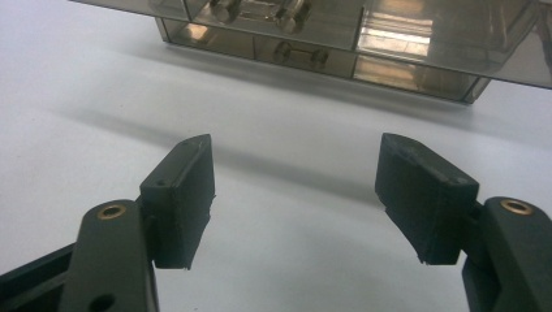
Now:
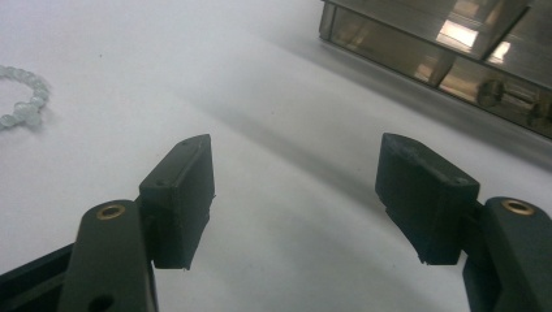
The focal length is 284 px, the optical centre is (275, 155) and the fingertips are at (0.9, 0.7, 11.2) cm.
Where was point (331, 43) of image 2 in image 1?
[176, 44]
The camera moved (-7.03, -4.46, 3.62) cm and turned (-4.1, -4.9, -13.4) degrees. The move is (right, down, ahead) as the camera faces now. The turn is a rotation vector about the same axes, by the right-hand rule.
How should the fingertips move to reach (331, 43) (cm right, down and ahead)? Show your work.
In image 1: (176, 44)
Lens distortion: small
Corrected for the turn = (176, 44) rotated by (4.1, 4.9, 13.4) degrees = (230, 5)
Parallax in x = 230 - 331 = -101 px
Pixels from centre = 230 - 275 = -45 px
Depth = (focal length · move right - pixels from centre · move ahead) / parallax = (284 · (-7.03) - (-45) · 3.62) / (-101) = (-1996.52 - (-162.9)) / (-101) = -1833.62 / (-101) = 18.2 cm
Right of the camera = (x - centre x) · depth / focal length = (331 - 275) · 18.2 / 284 = 3.6 cm
Down from the camera = (y - centre y) · depth / focal length = (43 - 155) · 18.2 / 284 = -7.2 cm
From the fingertips = (right, down, depth) - fingertips = (3.6, -7.2, 18.2) - (0.9, 0.7, 11.2) = (2.7, -7.9, 7.0) cm
Between the fingers? no
